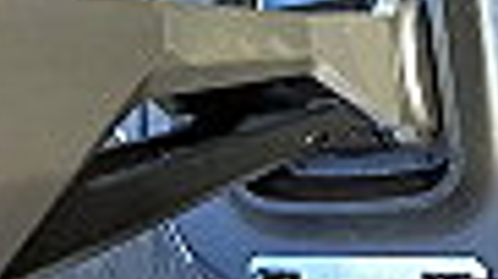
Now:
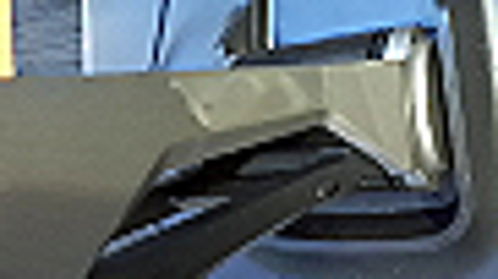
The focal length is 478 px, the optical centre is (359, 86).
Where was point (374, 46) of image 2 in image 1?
[363, 3]
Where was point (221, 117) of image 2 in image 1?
[205, 53]
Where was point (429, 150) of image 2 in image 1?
[418, 106]
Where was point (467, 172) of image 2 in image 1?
[456, 128]
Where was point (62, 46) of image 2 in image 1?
hidden
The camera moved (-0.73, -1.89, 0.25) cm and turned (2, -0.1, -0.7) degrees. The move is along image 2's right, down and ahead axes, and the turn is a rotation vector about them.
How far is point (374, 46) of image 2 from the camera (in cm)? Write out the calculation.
In image 1: (363, 3)
Lens distortion: small
Without the rotation = (363, 3) rotated by (-2, 0.1, 0.7) degrees = (365, 20)
Shift in y = 20 − 46 = -26 px
Pixels from centre = 20 − 86 = -66 px
Depth = (focal length × move down − pixels from centre × move ahead) ÷ shift = (478 × (-1.89) − (-66) × 0.25) ÷ (-26) = (-903.42 − (-16.5)) ÷ (-26) = -886.92 ÷ (-26) = 34.1 cm
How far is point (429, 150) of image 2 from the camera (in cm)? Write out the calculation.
In image 1: (418, 106)
Lens distortion: small
Without the rotation = (418, 106) rotated by (-2, 0.1, 0.7) degrees = (419, 123)
Shift in y = 123 − 150 = -27 px
Pixels from centre = 123 − 86 = 37 px
Depth = (focal length × move down − pixels from centre × move ahead) ÷ shift = (478 × (-1.89) − 37 × 0.25) ÷ (-27) = (-903.42 − 9.25) ÷ (-27) = -912.67 ÷ (-27) = 33.8 cm
